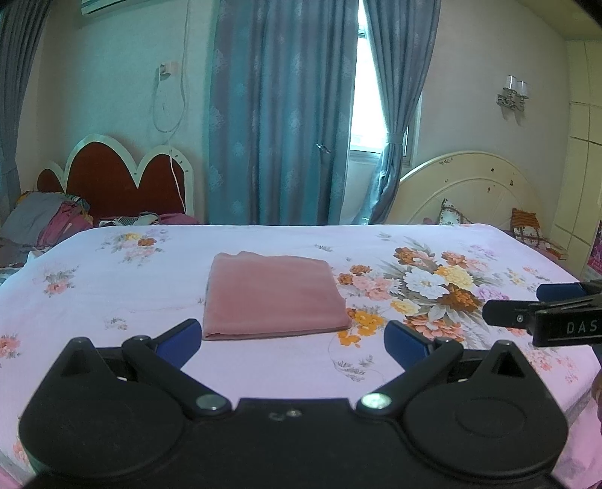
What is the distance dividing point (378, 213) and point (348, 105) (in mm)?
704

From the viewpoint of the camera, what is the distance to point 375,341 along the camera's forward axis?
44.3 centimetres

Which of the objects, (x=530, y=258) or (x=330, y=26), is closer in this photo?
(x=530, y=258)

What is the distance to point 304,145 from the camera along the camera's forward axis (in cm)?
155.0

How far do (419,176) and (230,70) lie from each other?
136.6cm

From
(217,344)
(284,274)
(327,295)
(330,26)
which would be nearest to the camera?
(217,344)

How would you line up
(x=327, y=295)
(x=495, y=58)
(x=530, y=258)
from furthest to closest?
1. (x=495, y=58)
2. (x=530, y=258)
3. (x=327, y=295)

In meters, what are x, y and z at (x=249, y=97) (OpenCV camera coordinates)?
(-0.265, -0.897, 1.393)

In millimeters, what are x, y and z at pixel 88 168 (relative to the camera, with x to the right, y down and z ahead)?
(-1385, -584, 1424)

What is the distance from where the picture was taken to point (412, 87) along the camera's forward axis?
1431mm

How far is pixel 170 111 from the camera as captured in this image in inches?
56.33

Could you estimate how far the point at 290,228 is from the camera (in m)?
0.91

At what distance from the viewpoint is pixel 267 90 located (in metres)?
1.38

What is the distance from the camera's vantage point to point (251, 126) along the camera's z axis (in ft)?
4.83

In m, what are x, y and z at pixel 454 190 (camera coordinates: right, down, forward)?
(1.125, -0.467, 1.732)

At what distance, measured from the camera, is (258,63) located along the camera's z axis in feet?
4.33

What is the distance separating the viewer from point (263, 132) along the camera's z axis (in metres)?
1.49

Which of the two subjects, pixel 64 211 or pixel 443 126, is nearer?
pixel 64 211

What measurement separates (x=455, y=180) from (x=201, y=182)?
171.8 centimetres

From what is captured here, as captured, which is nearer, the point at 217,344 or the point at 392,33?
the point at 217,344

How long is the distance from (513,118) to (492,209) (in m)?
0.82

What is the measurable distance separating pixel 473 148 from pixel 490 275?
1.50 metres

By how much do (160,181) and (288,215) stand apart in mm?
827
